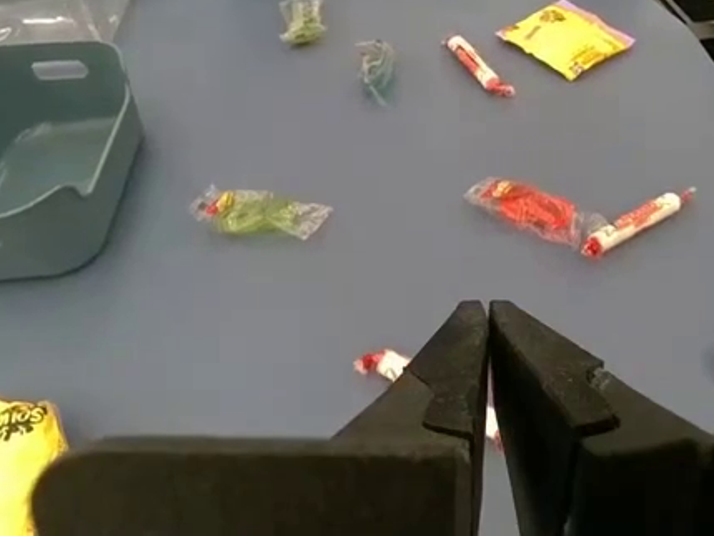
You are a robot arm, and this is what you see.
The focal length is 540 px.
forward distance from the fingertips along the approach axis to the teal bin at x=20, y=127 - 265 millimeters
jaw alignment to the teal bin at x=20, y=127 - Left 290 millimeters, then up 6 millimeters
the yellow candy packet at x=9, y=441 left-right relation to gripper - Left
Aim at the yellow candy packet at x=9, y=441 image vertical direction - Down
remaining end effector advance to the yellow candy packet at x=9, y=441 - 75 millimeters
